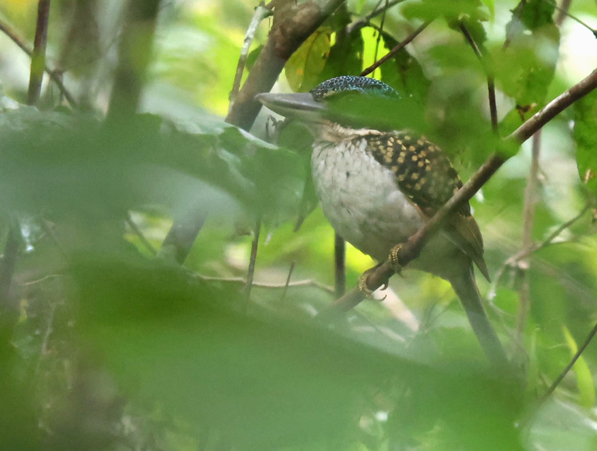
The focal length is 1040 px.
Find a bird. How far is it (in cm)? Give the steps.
Position in the image: (389, 188)
Edges: (313, 90), (506, 365)
Size in pixels = √((506 - 313)² + (365 - 90)²) = 336 px
True size ≈ 17.0 cm
Distance = focal length × true size / size in pixels = 1040 × 17.0 / 336 = 52.6 cm
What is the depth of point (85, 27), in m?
0.382
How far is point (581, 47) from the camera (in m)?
0.557
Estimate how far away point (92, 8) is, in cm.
39.8
